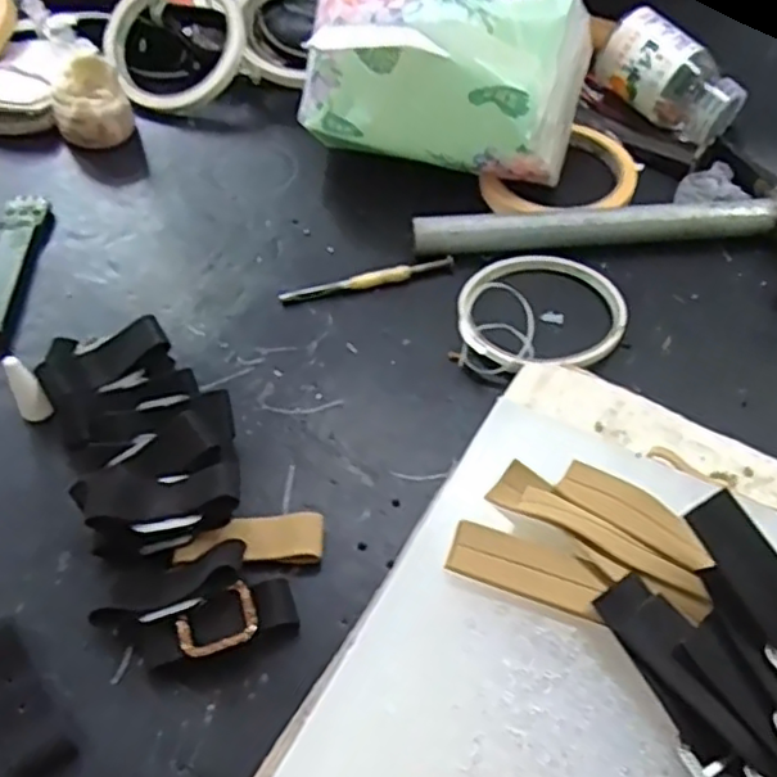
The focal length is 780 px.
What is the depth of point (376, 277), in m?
0.415
